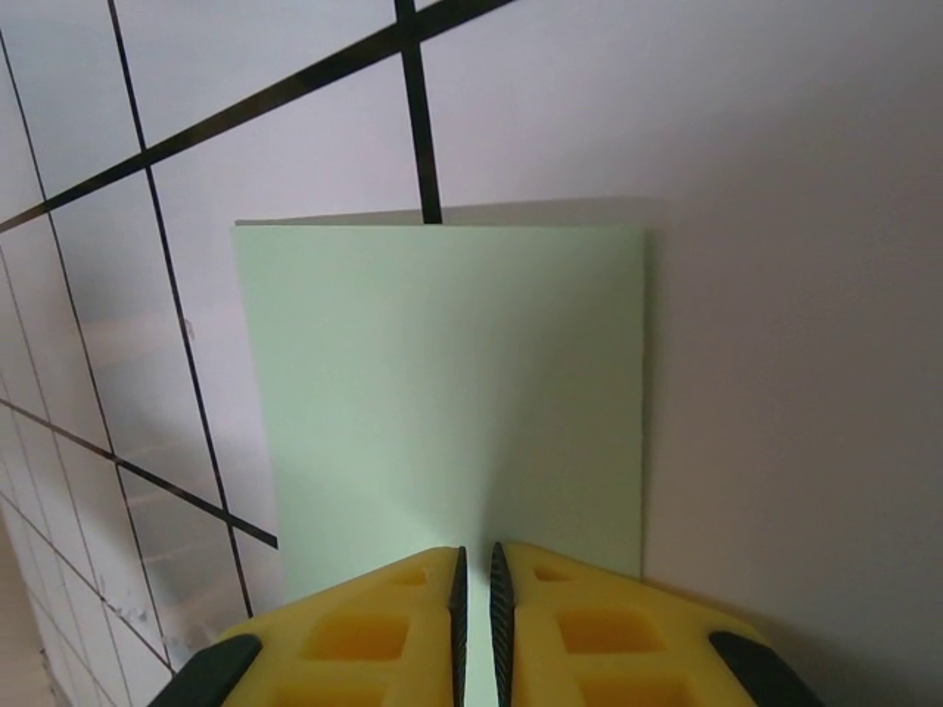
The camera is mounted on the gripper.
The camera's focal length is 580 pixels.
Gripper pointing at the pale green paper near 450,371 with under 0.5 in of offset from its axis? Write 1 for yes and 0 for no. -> 0
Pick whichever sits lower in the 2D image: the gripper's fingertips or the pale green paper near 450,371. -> the gripper's fingertips
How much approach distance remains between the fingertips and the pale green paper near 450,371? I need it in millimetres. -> 13 mm
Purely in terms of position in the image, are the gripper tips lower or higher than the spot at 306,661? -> higher
